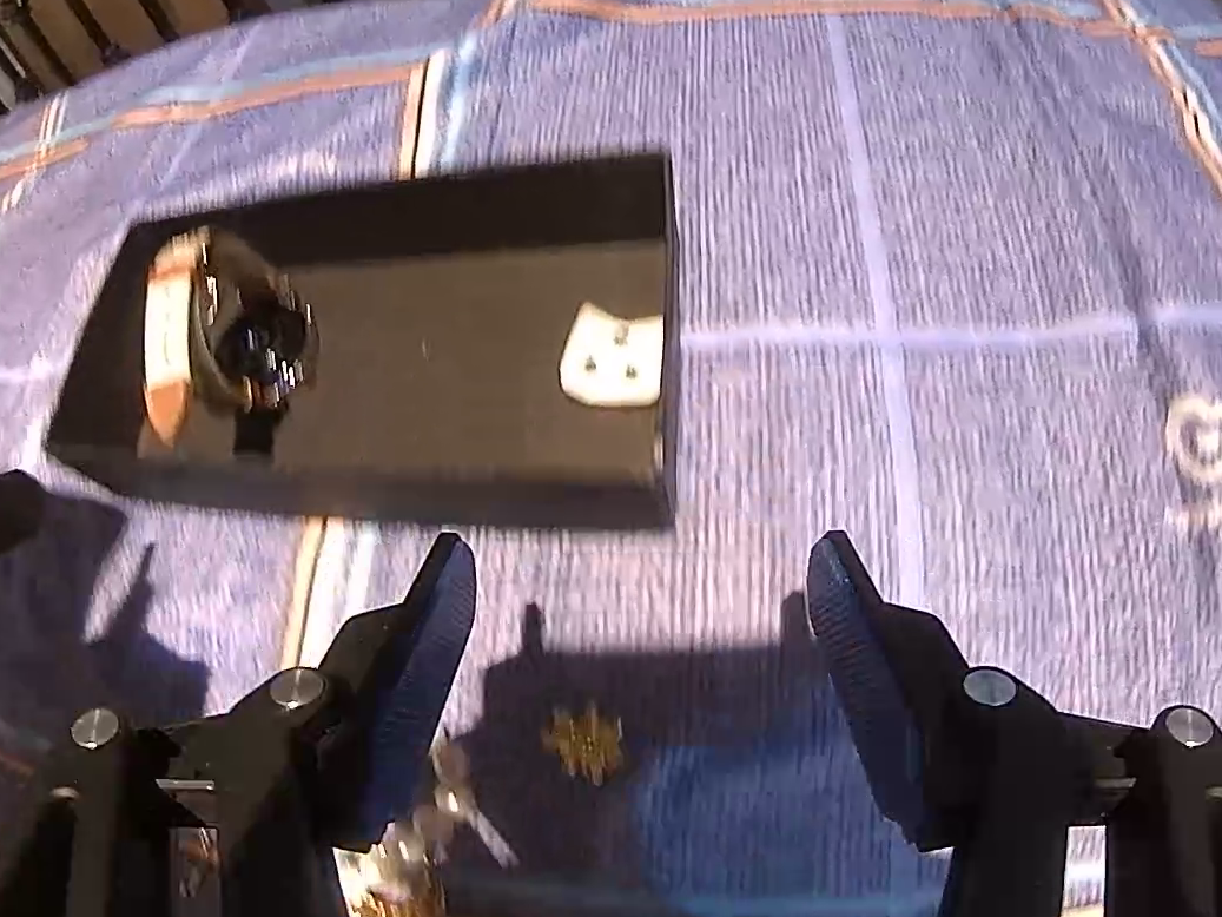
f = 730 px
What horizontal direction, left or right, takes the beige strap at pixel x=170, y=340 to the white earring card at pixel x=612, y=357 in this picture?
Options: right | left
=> right
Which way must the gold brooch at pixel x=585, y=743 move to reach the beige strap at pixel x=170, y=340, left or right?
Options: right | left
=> left
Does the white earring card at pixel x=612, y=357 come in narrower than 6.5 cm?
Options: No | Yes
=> Yes
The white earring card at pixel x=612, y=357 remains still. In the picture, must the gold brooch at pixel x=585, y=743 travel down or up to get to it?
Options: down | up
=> up
